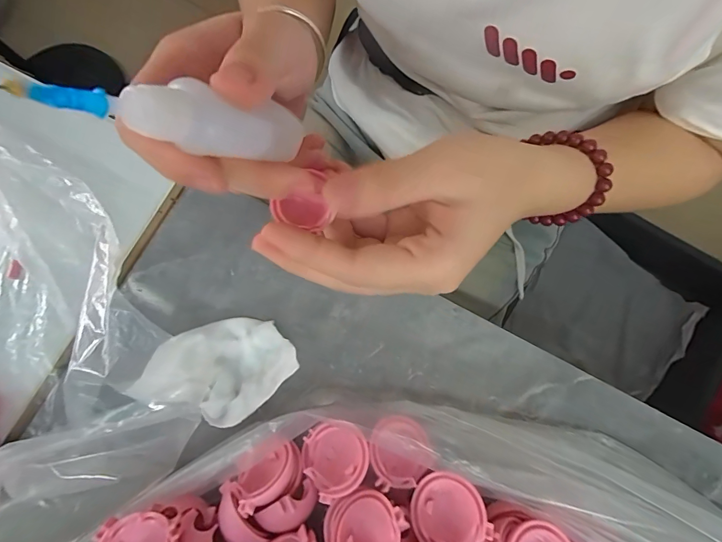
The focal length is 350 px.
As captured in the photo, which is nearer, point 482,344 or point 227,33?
point 227,33

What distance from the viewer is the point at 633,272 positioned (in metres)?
0.807

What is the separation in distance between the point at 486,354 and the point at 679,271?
2.891 feet

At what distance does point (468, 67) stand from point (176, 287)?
0.238 m

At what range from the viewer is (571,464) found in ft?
0.534

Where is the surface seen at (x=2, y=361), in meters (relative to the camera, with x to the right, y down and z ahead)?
(-0.196, 0.049, 0.192)

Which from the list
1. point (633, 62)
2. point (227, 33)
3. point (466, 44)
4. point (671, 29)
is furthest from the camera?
point (466, 44)

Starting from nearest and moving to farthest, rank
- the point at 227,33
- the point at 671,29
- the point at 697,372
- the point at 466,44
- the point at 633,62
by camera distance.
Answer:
1. the point at 227,33
2. the point at 671,29
3. the point at 633,62
4. the point at 466,44
5. the point at 697,372

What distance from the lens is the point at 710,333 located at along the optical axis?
0.714 meters

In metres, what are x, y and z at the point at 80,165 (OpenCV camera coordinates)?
(-0.163, -0.061, 0.204)

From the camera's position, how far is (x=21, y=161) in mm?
205

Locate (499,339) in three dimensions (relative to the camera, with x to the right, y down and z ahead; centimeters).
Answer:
(7.4, 3.7, 18.8)

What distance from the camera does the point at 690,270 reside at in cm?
77.4

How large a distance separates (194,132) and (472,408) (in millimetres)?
174

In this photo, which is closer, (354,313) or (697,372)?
(354,313)

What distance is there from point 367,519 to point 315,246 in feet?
0.380

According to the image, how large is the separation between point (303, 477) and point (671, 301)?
3.082 feet

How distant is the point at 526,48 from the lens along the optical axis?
20.6 centimetres

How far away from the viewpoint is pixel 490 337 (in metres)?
0.188

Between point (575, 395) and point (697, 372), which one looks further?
point (697, 372)

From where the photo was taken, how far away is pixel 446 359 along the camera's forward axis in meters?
0.186

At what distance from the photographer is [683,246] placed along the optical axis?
0.788 meters

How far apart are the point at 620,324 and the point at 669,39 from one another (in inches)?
30.96
